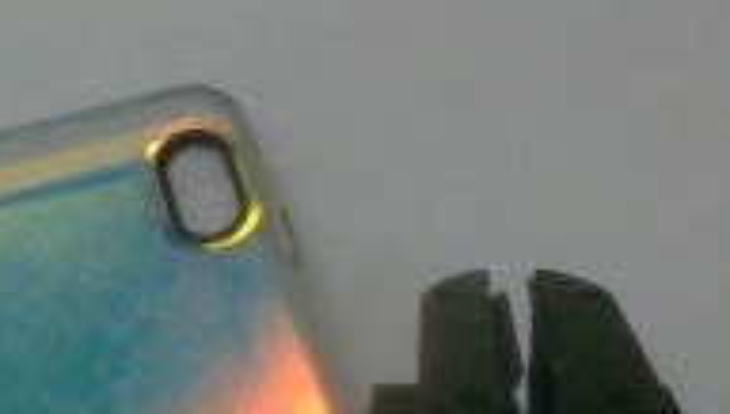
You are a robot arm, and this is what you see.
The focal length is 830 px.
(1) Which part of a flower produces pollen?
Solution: The anther
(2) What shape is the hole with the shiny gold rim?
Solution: It is a rounded oval.
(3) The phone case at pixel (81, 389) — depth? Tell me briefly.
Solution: I'd estimate 6.0 inches.
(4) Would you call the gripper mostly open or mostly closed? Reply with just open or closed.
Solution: Closed
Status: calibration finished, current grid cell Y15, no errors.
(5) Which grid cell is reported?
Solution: Grid cell Y15
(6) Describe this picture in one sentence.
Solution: A shiny, iridescent phone case lies on a plain grey surface, with two dark gripper fingers at the bottom right.
